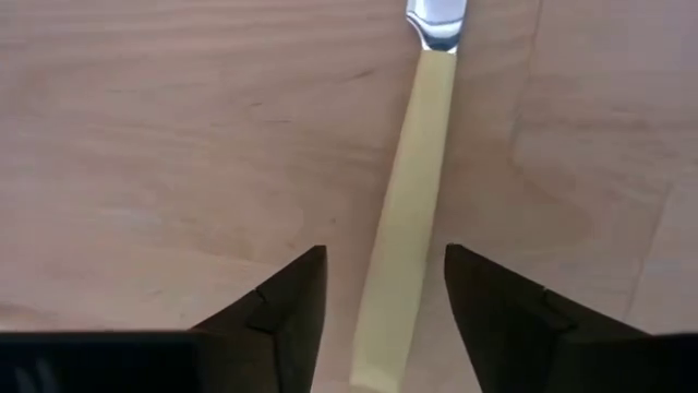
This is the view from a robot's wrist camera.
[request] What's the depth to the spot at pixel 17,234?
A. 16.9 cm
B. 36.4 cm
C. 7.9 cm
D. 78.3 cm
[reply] A. 16.9 cm
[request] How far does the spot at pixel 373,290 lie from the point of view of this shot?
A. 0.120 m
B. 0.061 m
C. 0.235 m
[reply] A. 0.120 m
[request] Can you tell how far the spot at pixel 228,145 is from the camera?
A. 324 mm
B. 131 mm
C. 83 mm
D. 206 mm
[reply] B. 131 mm
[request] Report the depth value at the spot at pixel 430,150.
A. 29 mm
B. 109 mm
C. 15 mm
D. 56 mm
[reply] B. 109 mm
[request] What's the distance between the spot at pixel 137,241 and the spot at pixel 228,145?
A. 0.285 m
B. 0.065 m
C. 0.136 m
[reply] B. 0.065 m
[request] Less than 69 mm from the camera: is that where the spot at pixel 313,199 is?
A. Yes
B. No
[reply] B. No
